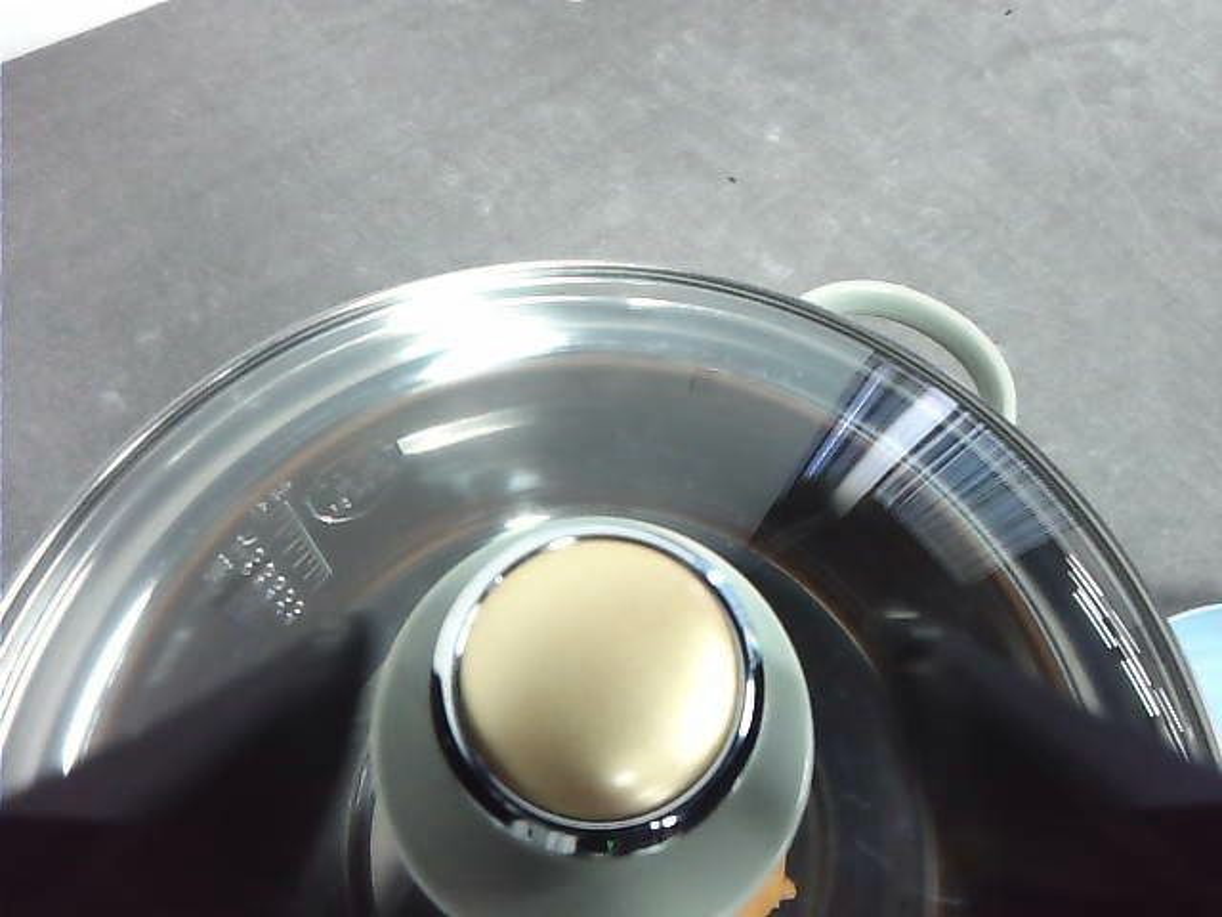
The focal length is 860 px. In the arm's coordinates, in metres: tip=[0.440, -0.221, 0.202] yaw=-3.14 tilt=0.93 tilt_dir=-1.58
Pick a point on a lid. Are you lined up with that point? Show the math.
Lid: pixel (455, 411)
Where the gripper would land if lowered vertically: (624, 635)
Error right in the image ≈ -0.043 m
Error up in the image ≈ 0.082 m
Image right, in the arm's axes = (cos(yaw), sin(yaw)) = (cos(-3.14), sin(-3.14)) = (-1.000, -0.002)
Image up, in the arm's axes = (-sin(yaw), cos(yaw)) = (0.002, -1.000)
Move = error right * image right + error up * image up = -0.043 * (-1.000, -0.002) + 0.082 * (0.002, -1.000) = (0.043, -0.082) m
Target = tip + move = (0.440, -0.221) + (0.043, -0.082) = (0.483, -0.303) m
Distance to move = sqrt(0.043^2 + (-0.082)^2) = 0.093 m
Lined up (within 0.02 m)? 0.093 >= 0.02, so no
